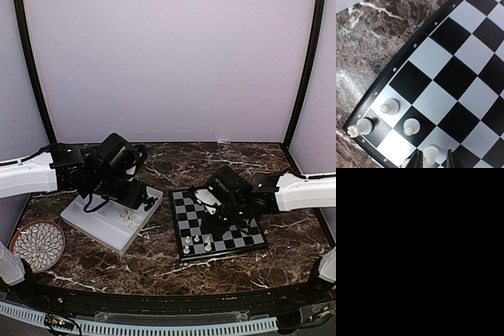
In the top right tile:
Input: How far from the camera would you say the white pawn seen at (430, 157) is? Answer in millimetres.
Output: 120 millimetres
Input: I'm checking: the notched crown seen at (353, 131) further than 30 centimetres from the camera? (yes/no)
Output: no
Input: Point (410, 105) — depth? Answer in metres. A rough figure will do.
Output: 0.13 metres
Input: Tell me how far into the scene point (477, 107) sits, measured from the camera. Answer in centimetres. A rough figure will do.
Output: 13 centimetres
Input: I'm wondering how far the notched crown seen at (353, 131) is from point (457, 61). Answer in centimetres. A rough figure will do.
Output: 12 centimetres
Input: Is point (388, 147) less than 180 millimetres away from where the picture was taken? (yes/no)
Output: yes
